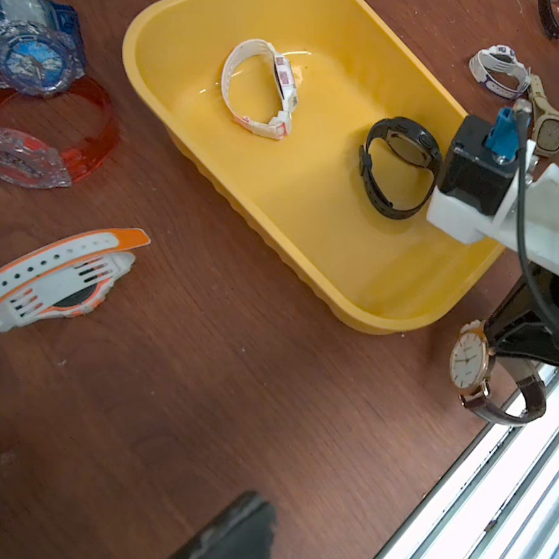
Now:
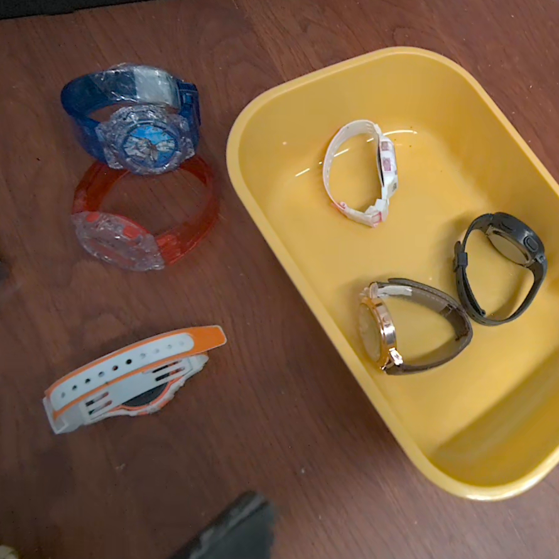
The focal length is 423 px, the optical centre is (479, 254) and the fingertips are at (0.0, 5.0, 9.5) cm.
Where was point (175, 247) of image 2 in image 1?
[80, 163]
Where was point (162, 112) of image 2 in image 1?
[43, 29]
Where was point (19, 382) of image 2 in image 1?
out of view
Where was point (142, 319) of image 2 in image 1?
[57, 234]
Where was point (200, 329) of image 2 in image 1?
[122, 230]
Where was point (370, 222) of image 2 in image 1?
[275, 134]
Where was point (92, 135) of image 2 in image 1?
out of view
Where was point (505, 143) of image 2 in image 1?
[395, 56]
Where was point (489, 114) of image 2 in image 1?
[377, 30]
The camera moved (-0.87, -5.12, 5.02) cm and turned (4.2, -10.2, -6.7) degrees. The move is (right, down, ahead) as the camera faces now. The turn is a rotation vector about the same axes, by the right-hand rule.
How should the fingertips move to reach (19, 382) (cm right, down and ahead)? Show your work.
In image 1: out of view, so can't triangulate
Depth by eye ≈ 21.0 cm
Right of the camera ≈ -23.0 cm
Down from the camera ≈ 6.0 cm
Offset = (right, down, depth) − fingertips = (-23.0, 6.0, 21.0) − (0.0, 5.0, 9.5) = (-23.0, 1.0, 11.5) cm
Between the fingers? no
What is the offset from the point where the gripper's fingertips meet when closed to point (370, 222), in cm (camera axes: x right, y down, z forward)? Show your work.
In image 1: (275, 134)
Lens distortion: small, but non-square pixels can throw off triangulation
Depth by eye ≈ 28.1 cm
Right of the camera = (x − centre x) × depth ÷ focal length = (370 − 479) × 28.1 ÷ 423 = -7.2 cm
Down from the camera = (y − centre y) × depth ÷ focal length = (222 − 254) × 28.1 ÷ 423 = -2.1 cm
Offset = (right, down, depth) − fingertips = (-7.2, -2.1, 28.1) − (0.0, 5.0, 9.5) = (-7.2, -7.1, 18.6) cm
Between the fingers? no
